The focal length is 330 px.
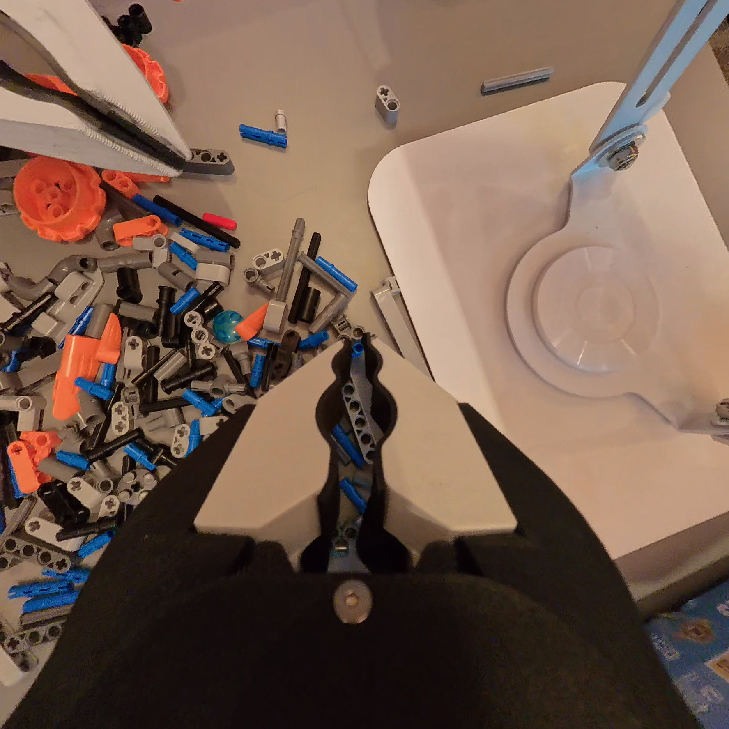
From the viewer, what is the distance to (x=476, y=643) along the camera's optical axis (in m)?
0.04

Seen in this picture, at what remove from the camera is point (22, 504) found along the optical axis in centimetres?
14.3

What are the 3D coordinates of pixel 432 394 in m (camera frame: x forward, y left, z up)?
(0.099, -0.020, -0.009)

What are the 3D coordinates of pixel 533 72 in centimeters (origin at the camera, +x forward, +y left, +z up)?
(18.3, -9.0, 15.5)

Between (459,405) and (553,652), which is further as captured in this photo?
(459,405)

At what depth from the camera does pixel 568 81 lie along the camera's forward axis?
0.19 meters

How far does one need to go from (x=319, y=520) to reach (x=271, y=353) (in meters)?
0.10

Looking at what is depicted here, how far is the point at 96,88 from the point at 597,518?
24.1 centimetres

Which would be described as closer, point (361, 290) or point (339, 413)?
point (339, 413)

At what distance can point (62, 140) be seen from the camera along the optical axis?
0.09 m

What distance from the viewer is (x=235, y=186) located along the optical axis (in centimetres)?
17.1

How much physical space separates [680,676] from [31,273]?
13.12 inches

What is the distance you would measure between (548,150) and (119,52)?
0.618 ft

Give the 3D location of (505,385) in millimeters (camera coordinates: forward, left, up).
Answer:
(164, -69, -11)

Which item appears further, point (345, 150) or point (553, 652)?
point (345, 150)

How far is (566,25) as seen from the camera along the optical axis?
19.2 cm

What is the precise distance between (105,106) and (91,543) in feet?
0.54

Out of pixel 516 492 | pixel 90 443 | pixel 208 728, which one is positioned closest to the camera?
pixel 208 728

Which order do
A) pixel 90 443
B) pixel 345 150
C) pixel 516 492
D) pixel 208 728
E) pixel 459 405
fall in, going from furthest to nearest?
pixel 345 150 → pixel 90 443 → pixel 459 405 → pixel 516 492 → pixel 208 728

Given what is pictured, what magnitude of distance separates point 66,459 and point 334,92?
0.23 metres

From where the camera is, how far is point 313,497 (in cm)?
6.8

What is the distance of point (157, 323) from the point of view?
15.5cm

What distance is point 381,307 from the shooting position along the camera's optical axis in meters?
0.16
